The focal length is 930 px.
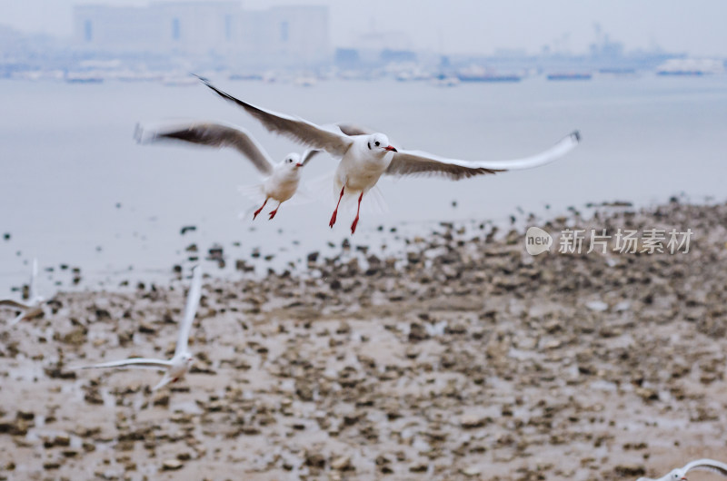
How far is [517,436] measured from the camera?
1441 cm

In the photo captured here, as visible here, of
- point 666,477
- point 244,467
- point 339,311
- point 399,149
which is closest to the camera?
point 399,149

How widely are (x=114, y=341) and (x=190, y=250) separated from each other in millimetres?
7510

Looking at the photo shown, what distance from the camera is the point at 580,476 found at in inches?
530

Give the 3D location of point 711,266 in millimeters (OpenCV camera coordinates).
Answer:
(8721, 650, 23328)

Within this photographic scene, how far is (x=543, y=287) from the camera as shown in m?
21.6

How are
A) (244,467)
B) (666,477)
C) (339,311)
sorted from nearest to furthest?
1. (666,477)
2. (244,467)
3. (339,311)

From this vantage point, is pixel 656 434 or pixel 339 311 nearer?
pixel 656 434

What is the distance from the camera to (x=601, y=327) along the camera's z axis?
755 inches

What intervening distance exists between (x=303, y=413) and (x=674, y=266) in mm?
12052

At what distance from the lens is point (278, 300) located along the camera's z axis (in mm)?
20562

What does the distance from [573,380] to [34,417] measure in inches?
361

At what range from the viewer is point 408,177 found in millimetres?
4500

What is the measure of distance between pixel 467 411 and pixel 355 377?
7.21ft

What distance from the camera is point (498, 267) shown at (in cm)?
2270

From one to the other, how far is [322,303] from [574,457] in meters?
7.89

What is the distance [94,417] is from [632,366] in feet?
31.6

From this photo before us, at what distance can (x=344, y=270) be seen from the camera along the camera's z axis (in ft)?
73.9

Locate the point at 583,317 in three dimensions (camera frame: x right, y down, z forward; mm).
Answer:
(4689, 1634, 19781)

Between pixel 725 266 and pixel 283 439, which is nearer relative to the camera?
pixel 283 439

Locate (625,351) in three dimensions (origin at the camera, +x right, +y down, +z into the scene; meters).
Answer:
(5.05, 2.15, 17.92)

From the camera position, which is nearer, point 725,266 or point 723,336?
point 723,336

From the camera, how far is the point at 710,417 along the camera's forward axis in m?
15.3
